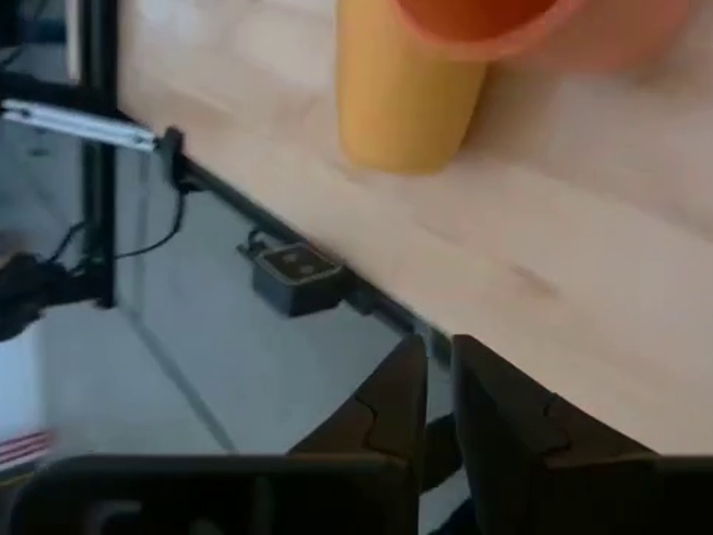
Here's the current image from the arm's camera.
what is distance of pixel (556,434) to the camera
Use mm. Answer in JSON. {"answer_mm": 61}
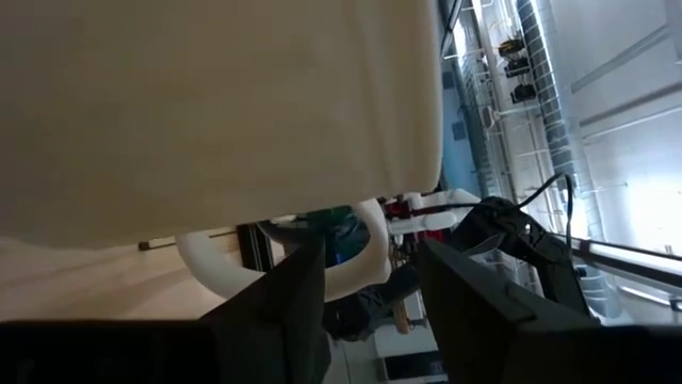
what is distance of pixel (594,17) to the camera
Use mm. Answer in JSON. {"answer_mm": 2669}
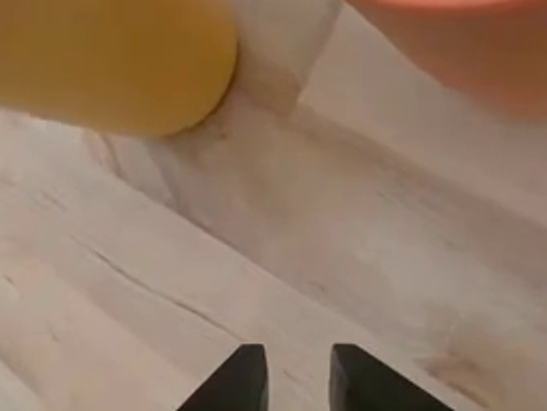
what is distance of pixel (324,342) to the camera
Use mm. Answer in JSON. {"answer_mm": 197}
